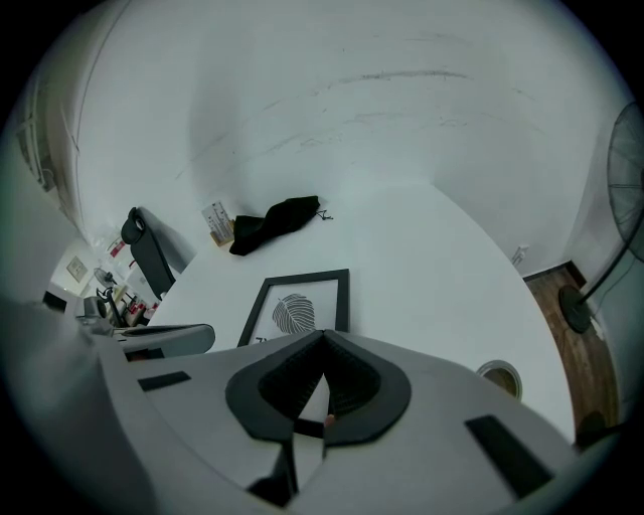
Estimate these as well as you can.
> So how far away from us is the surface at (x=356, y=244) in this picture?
28.2cm
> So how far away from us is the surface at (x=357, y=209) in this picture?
37.8cm
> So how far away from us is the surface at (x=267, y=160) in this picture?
40.5cm
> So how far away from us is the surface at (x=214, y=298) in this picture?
30.3cm
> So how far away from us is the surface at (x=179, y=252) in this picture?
79.5cm
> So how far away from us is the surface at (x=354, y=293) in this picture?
20.9cm
